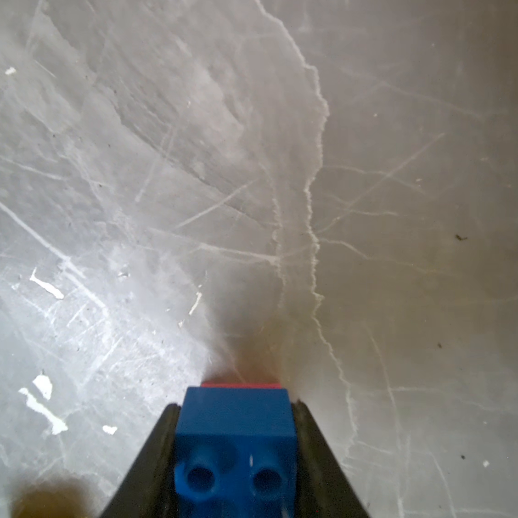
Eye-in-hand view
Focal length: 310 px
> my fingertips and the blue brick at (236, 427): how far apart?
About 2.3 cm.
